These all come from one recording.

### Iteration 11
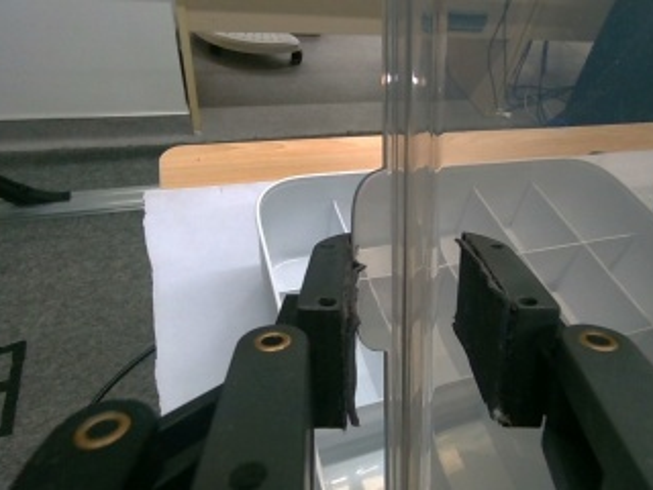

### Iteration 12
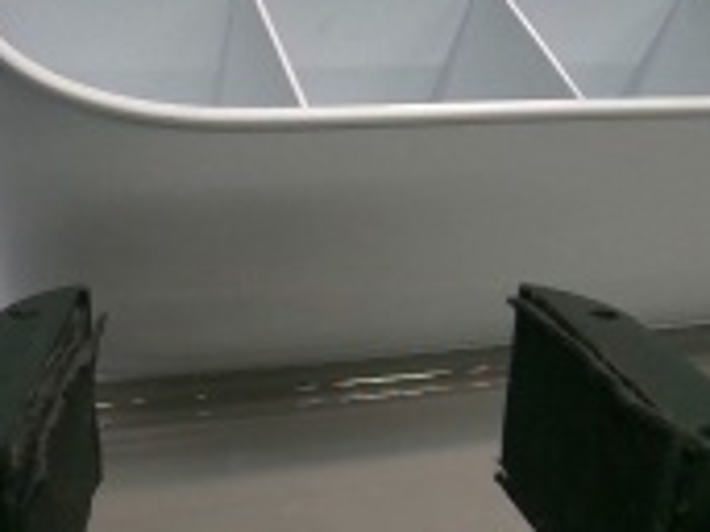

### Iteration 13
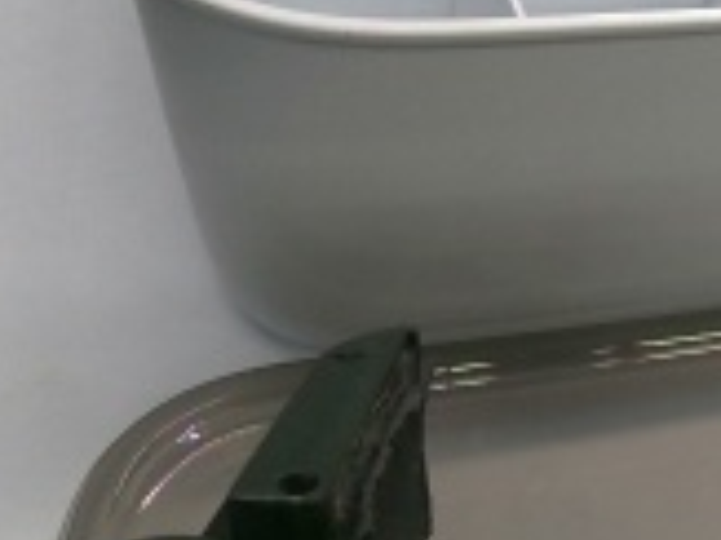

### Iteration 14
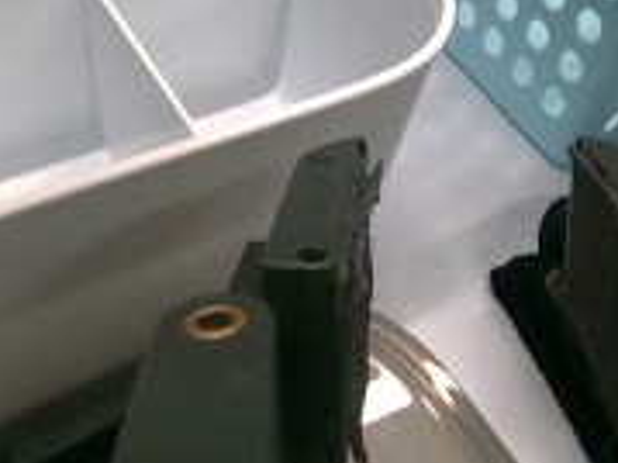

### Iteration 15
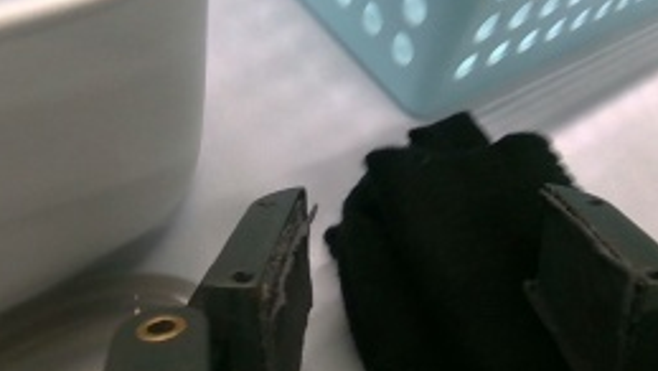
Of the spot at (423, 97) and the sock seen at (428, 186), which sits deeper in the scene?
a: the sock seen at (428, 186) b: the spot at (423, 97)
b
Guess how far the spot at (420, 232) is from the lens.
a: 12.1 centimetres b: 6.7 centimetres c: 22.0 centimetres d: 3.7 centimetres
a
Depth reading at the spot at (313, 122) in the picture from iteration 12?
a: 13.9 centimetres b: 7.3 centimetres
a
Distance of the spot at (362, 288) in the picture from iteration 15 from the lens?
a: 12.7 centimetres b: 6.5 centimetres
a
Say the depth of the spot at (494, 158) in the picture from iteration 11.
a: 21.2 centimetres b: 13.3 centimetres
b
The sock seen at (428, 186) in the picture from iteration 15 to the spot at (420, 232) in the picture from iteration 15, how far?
1.2 centimetres.
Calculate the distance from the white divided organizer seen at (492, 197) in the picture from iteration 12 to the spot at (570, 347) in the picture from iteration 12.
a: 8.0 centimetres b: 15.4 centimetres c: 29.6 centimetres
a
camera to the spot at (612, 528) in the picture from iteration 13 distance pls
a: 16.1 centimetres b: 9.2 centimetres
a
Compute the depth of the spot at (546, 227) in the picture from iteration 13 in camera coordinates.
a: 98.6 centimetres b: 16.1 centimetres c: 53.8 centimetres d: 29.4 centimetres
b
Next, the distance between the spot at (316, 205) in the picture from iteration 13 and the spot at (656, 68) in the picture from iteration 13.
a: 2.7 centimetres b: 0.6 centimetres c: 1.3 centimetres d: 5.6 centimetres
d
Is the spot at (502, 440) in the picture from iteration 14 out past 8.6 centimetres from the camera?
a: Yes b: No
a
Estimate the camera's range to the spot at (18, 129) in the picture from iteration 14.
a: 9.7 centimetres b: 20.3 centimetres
b
